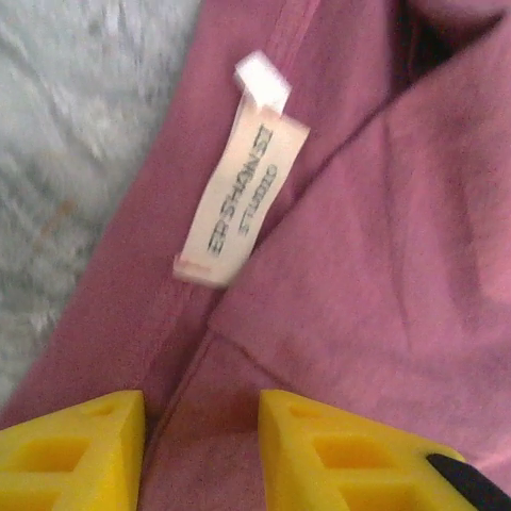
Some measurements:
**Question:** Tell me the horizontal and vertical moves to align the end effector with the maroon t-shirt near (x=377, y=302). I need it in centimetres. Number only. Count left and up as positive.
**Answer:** [-4.5, 1.5]

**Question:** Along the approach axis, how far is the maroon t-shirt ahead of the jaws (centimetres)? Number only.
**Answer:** 2.2

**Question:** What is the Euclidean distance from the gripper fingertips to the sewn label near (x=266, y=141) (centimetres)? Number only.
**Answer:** 6.2

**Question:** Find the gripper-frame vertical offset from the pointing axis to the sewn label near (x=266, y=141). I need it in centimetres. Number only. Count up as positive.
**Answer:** 5.5

